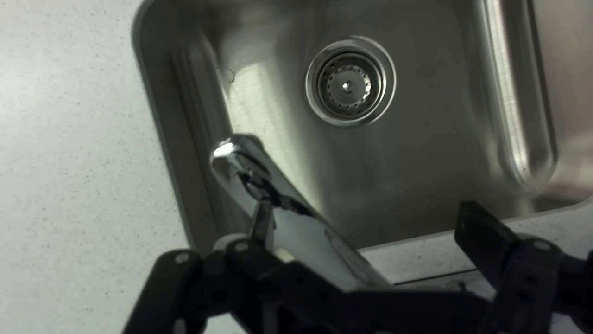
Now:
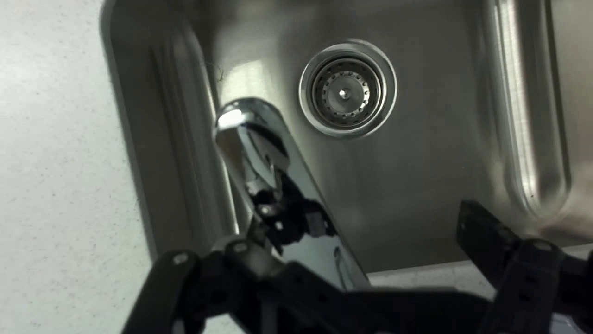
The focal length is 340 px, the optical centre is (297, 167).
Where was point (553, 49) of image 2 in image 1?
[535, 35]
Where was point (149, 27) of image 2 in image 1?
[168, 37]
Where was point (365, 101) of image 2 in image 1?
[366, 92]
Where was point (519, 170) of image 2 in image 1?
[511, 147]
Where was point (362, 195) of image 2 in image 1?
[369, 179]
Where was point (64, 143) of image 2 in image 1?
[105, 146]
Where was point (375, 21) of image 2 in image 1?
[372, 18]
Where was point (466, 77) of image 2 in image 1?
[458, 64]
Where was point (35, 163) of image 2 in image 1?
[80, 165]
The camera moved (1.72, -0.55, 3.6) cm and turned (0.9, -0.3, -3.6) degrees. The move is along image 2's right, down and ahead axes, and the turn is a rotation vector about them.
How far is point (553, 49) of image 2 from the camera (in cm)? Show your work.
In image 1: (535, 35)
Lens distortion: small
Corrected for the turn = (535, 35) rotated by (-0.9, 0.3, 3.6) degrees = (544, 56)
Parallax in x = 544 − 553 = -9 px, too small to triangulate
Estimated depth ≈ 33.2 cm
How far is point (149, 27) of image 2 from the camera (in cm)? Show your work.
In image 1: (168, 37)
Lens distortion: small
Corrected for the turn = (168, 37) rotated by (-0.9, 0.3, 3.6) degrees = (179, 36)
Parallax in x = 179 − 149 = 30 px
Pixels from centre = 179 − 297 = -118 px
Depth = (focal length × move right − pixels from centre × move ahead) ÷ parallax = (340 × 1.72 − (-118) × 3.6) ÷ 30 = (584.8 − (-424.8)) ÷ 30 = 1009.6 ÷ 30 = 33.7 cm
